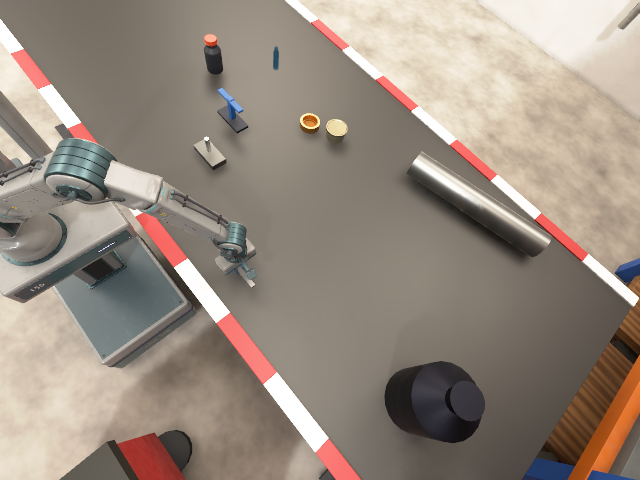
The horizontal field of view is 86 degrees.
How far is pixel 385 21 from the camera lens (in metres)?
3.148

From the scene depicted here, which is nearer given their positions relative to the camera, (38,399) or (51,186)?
(51,186)

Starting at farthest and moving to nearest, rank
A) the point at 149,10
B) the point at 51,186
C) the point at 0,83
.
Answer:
the point at 0,83 → the point at 149,10 → the point at 51,186

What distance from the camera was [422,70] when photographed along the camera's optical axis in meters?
2.938

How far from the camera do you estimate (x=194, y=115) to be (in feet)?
4.410

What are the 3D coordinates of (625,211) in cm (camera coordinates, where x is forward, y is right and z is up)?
(259.5, 229.6, 21.4)

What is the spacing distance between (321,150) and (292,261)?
1.585ft

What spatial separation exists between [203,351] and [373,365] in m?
1.079

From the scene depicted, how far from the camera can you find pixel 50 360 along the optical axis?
65.84 inches

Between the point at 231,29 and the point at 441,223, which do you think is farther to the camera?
the point at 231,29

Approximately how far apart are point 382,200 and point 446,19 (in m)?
2.953

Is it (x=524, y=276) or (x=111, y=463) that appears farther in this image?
(x=524, y=276)

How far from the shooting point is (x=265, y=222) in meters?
1.196

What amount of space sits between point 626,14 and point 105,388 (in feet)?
14.450

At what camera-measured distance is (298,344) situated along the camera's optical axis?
1043 millimetres

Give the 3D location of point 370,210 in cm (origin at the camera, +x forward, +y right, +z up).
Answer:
(127.6, 18.7, 10.9)

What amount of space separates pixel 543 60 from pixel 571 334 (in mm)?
3127

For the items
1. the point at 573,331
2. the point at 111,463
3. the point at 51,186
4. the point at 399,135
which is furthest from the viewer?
the point at 399,135

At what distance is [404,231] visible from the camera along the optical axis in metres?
1.259

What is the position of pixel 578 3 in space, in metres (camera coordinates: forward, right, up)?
(2.916, 2.183, 1.998)

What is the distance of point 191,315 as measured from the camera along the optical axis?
1.783 m

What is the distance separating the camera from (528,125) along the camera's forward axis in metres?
2.839

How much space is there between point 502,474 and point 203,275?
104.6 centimetres
